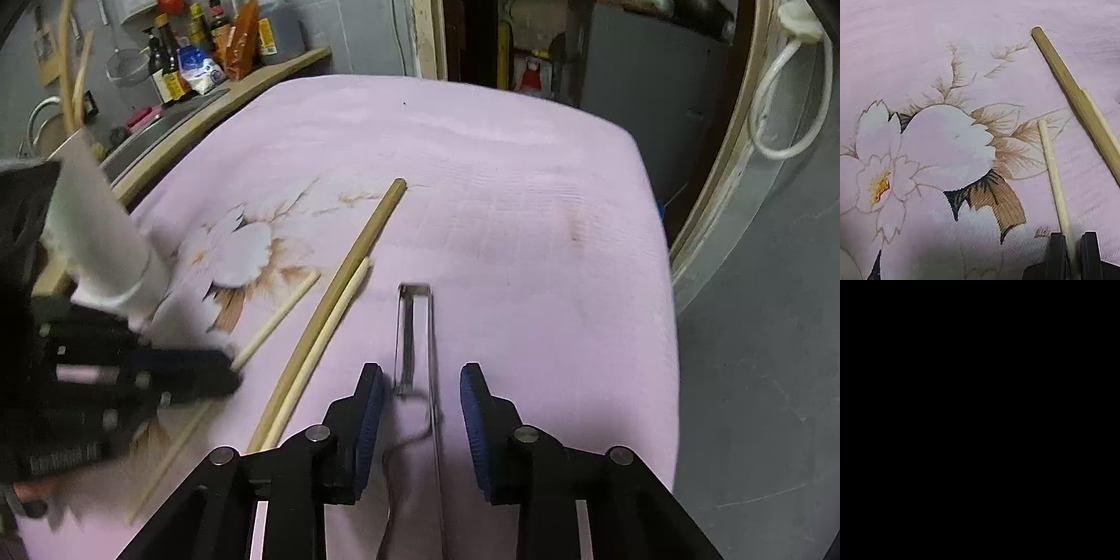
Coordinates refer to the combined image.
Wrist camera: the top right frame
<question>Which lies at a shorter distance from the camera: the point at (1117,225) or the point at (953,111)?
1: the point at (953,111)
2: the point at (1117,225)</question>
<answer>2</answer>
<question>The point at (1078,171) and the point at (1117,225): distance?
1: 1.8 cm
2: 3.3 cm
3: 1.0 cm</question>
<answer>2</answer>
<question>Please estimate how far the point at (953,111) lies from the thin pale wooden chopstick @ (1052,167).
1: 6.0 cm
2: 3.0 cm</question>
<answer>1</answer>
